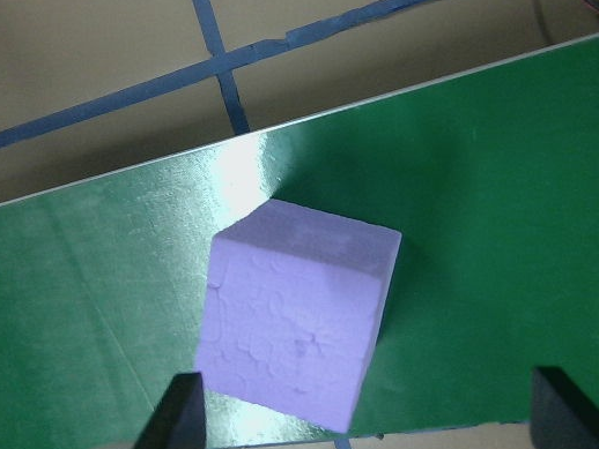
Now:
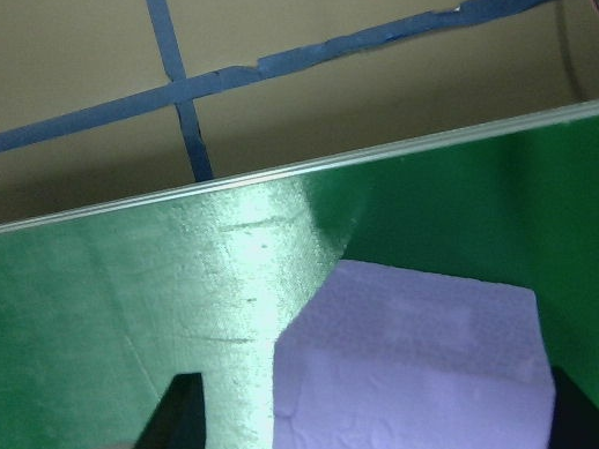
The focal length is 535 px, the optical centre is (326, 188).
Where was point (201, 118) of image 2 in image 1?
[239, 85]
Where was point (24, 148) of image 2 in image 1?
[84, 122]
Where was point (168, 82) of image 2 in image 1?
[210, 57]
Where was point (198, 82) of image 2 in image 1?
[236, 55]
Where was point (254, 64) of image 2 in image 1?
[283, 36]
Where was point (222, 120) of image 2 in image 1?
[257, 86]
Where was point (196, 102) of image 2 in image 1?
[234, 72]
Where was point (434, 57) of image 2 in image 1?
[432, 21]
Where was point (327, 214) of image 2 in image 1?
[358, 141]
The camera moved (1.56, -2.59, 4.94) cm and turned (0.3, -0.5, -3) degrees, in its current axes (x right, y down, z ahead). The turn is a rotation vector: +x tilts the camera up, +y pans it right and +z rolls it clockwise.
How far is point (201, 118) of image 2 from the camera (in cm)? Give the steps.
Match in image 1: (239, 85)
Lens distortion: small
Without the rotation = (239, 85) rotated by (-0.3, 0.5, 3) degrees = (249, 84)
Disparity in x = 249 - 201 = 48 px
Pixels from centre = 249 - 326 = -77 px
Depth = (focal length * move right - pixels from centre * move ahead) / disparity = (535 * 1.56 - (-77) * 4.94) / 48 = (834.6 - (-380.38)) / 48 = 1214.98 / 48 = 25.3 cm
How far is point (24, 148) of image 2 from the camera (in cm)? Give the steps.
Match in image 1: (84, 122)
Lens distortion: small
Without the rotation = (84, 122) rotated by (-0.3, 0.5, 3) degrees = (93, 113)
Disparity in x = 93 - 24 = 69 px
Pixels from centre = 93 - 326 = -233 px
Depth = (focal length * move right - pixels from centre * move ahead) / disparity = (535 * 1.56 - (-233) * 4.94) / 69 = (834.6 - (-1151.02)) / 69 = 1985.62 / 69 = 28.8 cm
